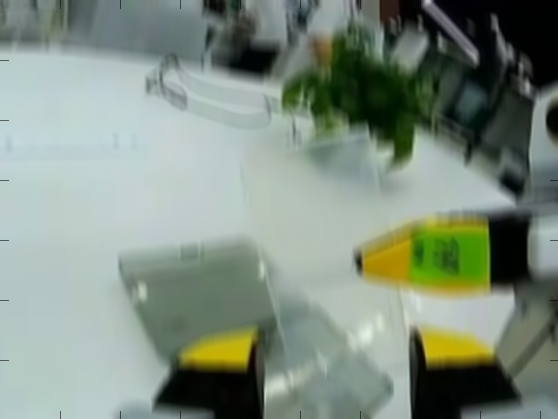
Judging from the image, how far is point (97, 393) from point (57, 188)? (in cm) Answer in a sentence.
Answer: It's about 27.1 centimetres.
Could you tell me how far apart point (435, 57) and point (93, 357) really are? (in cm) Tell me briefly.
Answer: Roughly 565.3 centimetres in a straight line.
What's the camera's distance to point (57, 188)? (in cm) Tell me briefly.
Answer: Somewhere near 36.2 centimetres.
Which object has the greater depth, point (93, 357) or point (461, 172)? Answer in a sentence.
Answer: The farther one is point (461, 172).
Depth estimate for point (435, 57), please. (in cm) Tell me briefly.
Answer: 449.7 centimetres.
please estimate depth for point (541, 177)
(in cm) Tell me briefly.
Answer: Somewhere near 14.8 centimetres.
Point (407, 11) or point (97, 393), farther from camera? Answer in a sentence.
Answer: Point (407, 11) sits farther back.
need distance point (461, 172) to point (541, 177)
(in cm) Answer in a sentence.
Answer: The distance is about 138.3 centimetres.
